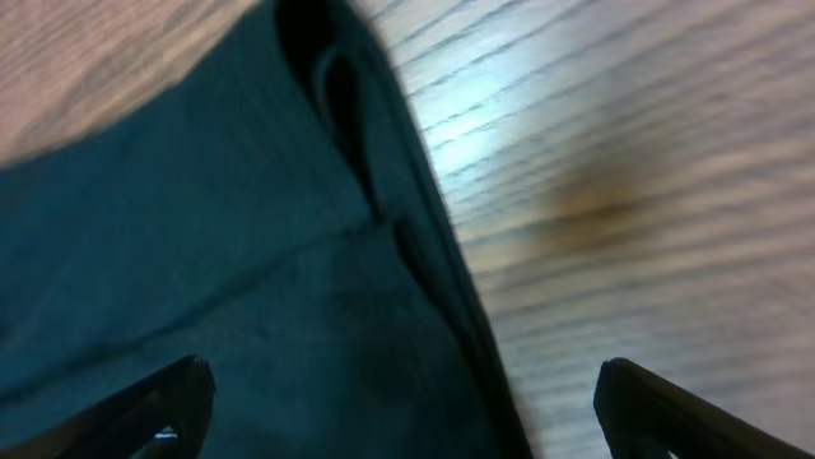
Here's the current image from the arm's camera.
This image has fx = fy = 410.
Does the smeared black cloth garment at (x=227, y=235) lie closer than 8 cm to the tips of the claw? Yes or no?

No

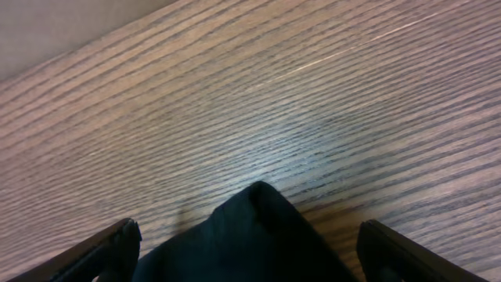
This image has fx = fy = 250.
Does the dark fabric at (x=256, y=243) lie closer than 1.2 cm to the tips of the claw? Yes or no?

No

